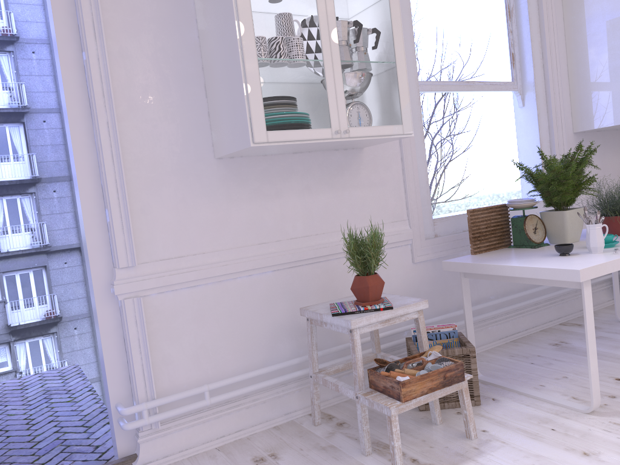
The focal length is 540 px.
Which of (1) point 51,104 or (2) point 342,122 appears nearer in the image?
(2) point 342,122

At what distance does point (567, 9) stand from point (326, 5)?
7.40 feet

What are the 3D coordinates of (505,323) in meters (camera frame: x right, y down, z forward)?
(1.21, 0.56, 3.33)

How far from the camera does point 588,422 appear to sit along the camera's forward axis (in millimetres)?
2127

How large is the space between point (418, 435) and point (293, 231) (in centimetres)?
106

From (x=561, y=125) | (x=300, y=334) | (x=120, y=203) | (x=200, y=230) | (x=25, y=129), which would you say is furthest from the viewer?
(x=25, y=129)

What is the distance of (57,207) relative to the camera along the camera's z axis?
16.7ft

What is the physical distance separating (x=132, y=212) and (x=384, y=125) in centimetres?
114

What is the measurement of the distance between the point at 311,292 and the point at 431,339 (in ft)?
2.05

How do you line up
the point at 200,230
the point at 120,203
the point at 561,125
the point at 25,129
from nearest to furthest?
the point at 120,203, the point at 200,230, the point at 561,125, the point at 25,129

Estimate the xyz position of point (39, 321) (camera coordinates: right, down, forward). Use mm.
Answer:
(-2527, 835, 5018)

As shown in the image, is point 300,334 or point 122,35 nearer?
point 122,35

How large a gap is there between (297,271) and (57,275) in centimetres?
343

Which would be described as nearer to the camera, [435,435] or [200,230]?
[435,435]

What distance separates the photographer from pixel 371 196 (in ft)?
9.24

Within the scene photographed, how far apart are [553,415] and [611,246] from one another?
0.83 m

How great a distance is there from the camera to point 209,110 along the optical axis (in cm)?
236

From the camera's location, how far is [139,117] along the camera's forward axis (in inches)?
87.1

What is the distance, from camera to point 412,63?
118 inches

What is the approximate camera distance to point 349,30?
226cm

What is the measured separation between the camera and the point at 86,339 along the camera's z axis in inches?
206

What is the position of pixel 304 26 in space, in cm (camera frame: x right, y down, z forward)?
(-2, -83, 215)

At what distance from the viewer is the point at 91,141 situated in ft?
7.09
